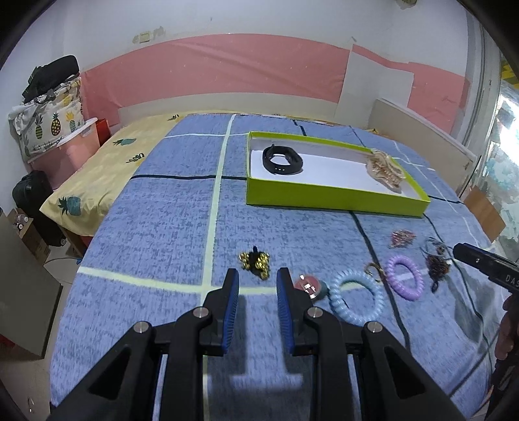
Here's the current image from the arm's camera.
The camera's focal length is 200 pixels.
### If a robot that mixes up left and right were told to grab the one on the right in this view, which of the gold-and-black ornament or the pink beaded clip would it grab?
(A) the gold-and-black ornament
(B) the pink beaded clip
A

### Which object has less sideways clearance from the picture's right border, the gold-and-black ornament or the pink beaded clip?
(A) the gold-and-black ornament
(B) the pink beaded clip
B

